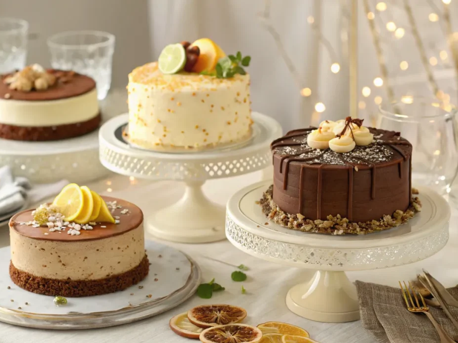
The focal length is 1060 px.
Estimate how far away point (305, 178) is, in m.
1.165
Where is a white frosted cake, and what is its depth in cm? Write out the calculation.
Pixel: (187, 109)
Edge pixels: (128, 106), (250, 111)
Size in the image = sqrt((250 - 128)**2 + (111 - 106)**2) = 122 px
Physical size ~ 16.3 cm
Distance = focal length * physical size / size in the image = 1060 * 16.3 / 122 = 141.6 cm
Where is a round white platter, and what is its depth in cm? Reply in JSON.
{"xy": [81, 309], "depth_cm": 120.4}
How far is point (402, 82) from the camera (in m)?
1.959
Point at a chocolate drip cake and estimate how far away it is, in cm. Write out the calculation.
Pixel: (340, 179)
Edge pixels: (273, 181), (410, 176)
Size in the image = sqrt((410 - 273)**2 + (181 - 176)**2) = 137 px
Physical size ~ 15.1 cm
Distance = focal length * physical size / size in the image = 1060 * 15.1 / 137 = 116.8 cm
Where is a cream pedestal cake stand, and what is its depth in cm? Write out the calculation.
Pixel: (333, 251)
Edge pixels: (234, 245), (445, 244)
Size in the image = sqrt((445 - 234)**2 + (245 - 244)**2) = 211 px
Physical size ~ 23.1 cm
Distance = focal length * physical size / size in the image = 1060 * 23.1 / 211 = 116.0 cm
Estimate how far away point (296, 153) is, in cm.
120.0
